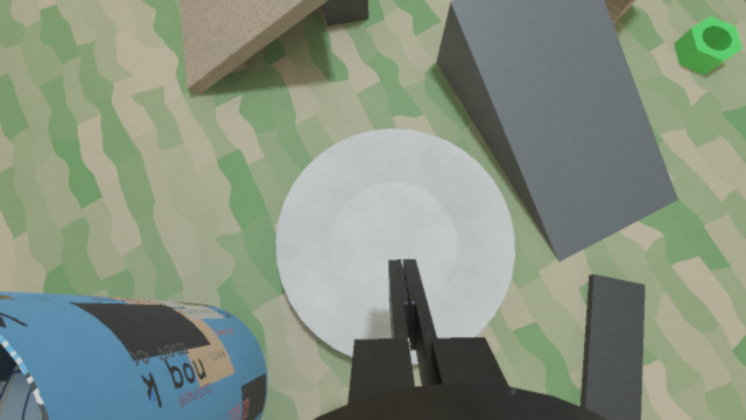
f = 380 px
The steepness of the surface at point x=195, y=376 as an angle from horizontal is 89 deg.
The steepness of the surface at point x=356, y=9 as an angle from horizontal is 90 deg.
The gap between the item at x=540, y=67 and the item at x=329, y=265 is 1.8 centimetres.
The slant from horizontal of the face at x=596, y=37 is 19 deg.
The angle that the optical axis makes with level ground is 76 deg.
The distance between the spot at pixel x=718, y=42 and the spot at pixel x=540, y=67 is 15.8 centimetres.
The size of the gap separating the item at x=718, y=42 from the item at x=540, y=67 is 6.6 centimetres.
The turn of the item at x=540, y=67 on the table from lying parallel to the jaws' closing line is 65 deg.
